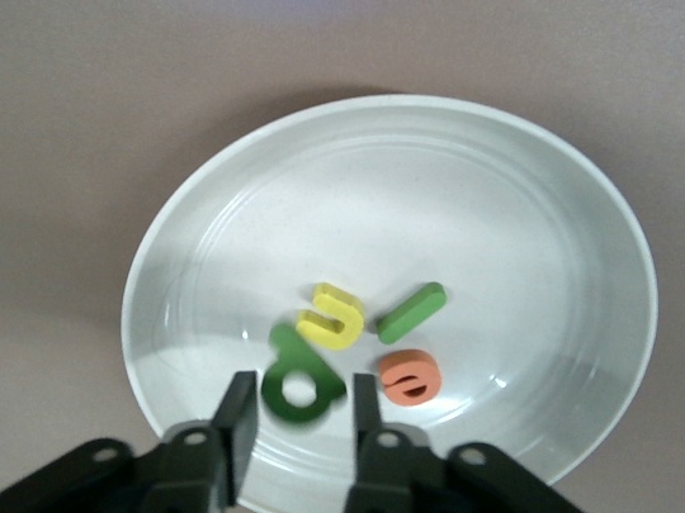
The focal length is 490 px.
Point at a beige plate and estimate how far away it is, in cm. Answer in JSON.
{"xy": [527, 237], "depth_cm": 18.7}
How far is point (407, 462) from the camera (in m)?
0.11
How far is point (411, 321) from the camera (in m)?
0.20
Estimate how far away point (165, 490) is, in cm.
9.3
